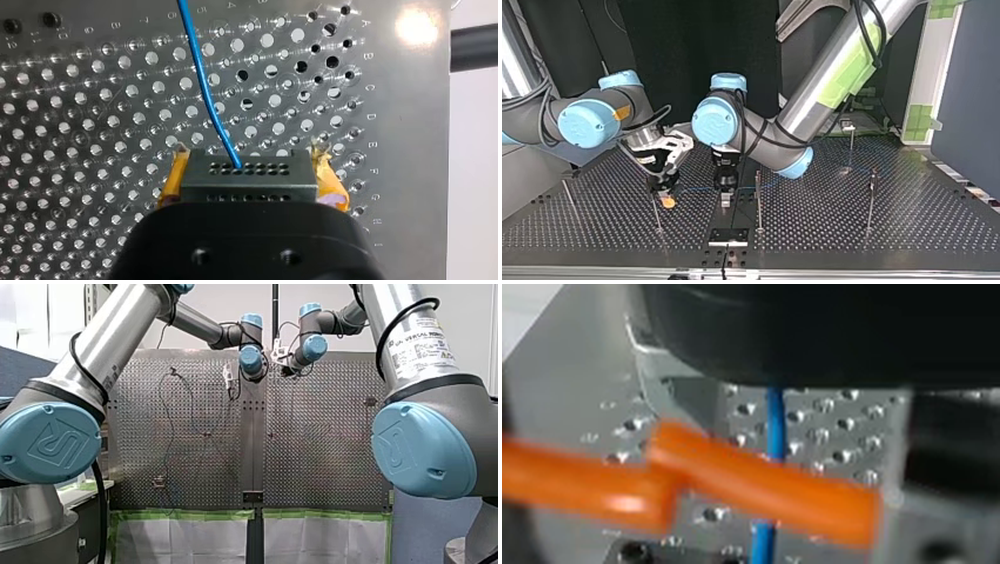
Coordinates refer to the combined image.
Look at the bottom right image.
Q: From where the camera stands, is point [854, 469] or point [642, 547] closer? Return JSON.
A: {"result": "point [642, 547]"}
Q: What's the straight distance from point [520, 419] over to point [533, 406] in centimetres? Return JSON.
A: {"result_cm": 0.9}
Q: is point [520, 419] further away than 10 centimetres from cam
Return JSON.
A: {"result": true}
